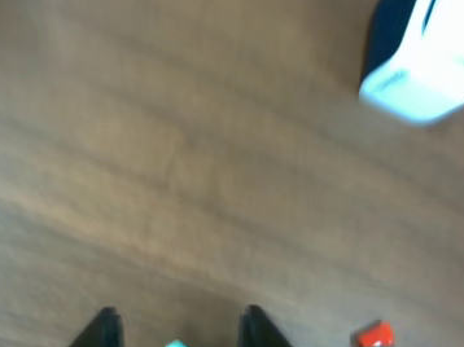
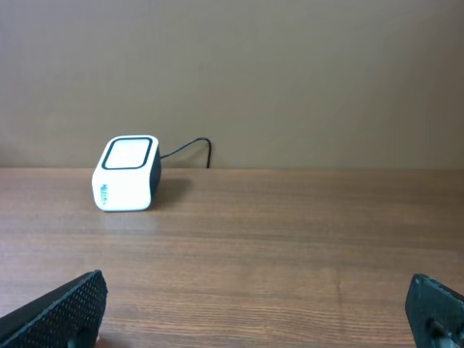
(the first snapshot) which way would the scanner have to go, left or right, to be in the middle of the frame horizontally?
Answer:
Left.
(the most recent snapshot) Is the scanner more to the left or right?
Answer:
Left.
